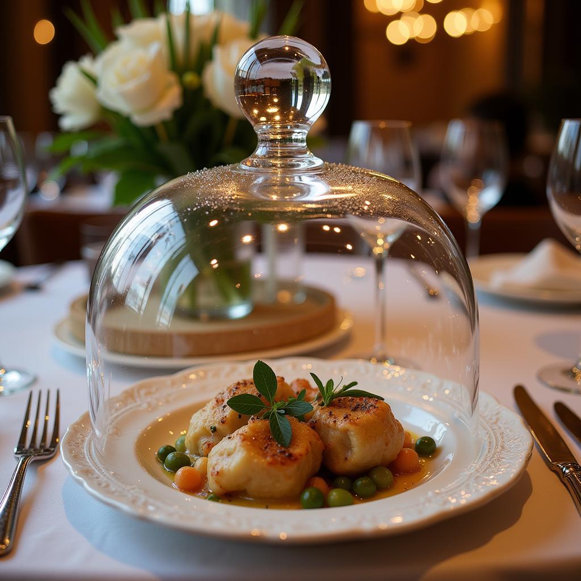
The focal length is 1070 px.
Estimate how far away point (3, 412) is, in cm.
73.4
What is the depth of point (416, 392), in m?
0.717
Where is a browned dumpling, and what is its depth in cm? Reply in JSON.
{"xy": [264, 460], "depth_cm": 56.3}
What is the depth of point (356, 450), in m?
0.589
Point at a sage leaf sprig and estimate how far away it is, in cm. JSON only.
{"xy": [271, 406], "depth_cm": 60.3}
